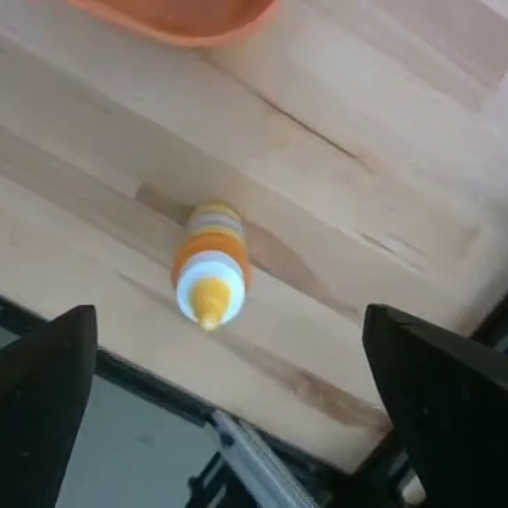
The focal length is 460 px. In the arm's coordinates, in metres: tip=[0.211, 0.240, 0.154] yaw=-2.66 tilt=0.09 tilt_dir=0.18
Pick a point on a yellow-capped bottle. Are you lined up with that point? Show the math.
Yellow-capped bottle: at (210, 267)
Spot straight below the gripper: (242, 192)
Error right in the picture ≈ -0.012 m
Error up in the picture ≈ -0.011 m
Picture right, in the arm's axes = (cos(yaw), sin(yaw)) = (cos(-2.66), sin(-2.66)) = (-0.886, -0.463)
Picture up, in the arm's axes = (-sin(yaw), cos(yaw)) = (0.463, -0.886)
Move = error right · picture right + error up · picture up = -0.012 · (-0.886, -0.463) + (-0.011) · (0.463, -0.886) = (0.006, 0.015) m
Goal = tip + move = (0.211, 0.240) + (0.006, 0.015) = (0.217, 0.255) m
Length of the move = √(0.006² + 0.015²) = 0.016 m
Lined up (within 0.02 m)? 0.016 < 0.02, so yes
